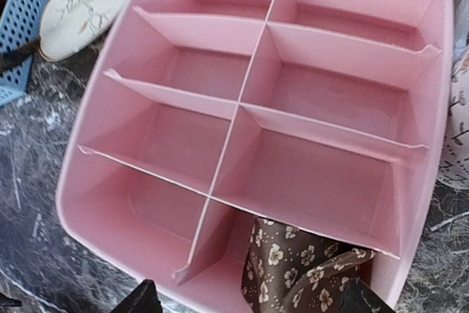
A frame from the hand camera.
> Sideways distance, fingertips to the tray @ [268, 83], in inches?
right: 0.5 inches
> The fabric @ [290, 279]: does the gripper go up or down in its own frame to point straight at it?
down
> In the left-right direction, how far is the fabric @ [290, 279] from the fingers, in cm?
right: 2.1 centimetres
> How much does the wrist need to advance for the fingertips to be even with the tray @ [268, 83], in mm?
154 millimetres
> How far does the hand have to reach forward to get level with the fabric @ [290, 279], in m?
0.036 metres
